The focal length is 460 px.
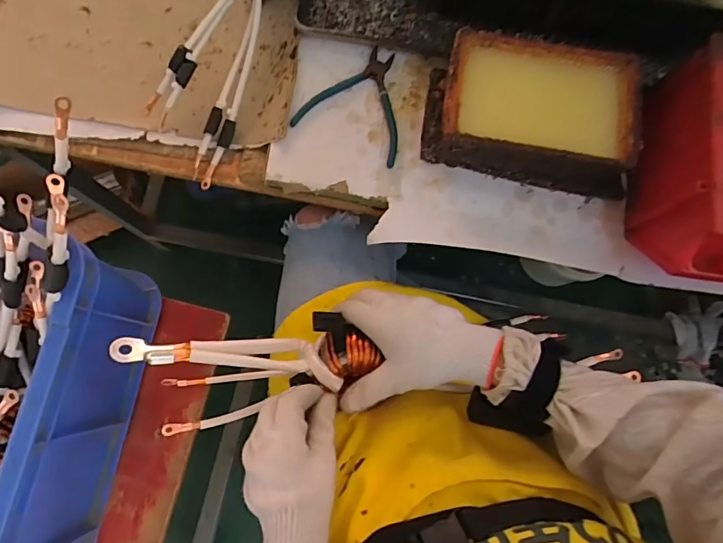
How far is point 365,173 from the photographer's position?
0.53 metres

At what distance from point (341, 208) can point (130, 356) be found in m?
0.28

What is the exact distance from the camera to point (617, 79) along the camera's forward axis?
0.50m

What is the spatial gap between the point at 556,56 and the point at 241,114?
0.37m

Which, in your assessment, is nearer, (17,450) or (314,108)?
(17,450)

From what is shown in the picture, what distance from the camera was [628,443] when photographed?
350 millimetres

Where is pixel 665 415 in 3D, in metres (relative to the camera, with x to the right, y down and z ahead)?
(0.229, 0.108, 0.347)

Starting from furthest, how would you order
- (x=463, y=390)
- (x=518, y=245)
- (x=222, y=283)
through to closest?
(x=222, y=283) → (x=518, y=245) → (x=463, y=390)

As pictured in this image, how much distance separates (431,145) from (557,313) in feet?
3.04

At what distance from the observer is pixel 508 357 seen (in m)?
0.38

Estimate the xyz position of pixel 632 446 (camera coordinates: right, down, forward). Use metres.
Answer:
(0.206, 0.133, 0.350)

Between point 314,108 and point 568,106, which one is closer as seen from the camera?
point 568,106

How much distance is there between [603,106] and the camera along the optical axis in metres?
0.49

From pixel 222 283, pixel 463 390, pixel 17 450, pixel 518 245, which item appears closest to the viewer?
pixel 17 450

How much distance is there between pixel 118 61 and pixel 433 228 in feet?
1.49

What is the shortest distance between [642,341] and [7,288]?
1582mm

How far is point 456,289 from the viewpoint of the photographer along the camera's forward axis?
122.1 cm

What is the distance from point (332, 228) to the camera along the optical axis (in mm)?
580

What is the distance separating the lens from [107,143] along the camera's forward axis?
552mm

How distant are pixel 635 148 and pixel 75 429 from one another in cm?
63.7

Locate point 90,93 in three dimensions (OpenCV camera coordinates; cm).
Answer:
(-34.0, -22.3, 56.6)

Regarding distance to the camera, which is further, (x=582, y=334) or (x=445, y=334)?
(x=582, y=334)

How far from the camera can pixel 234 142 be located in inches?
21.89
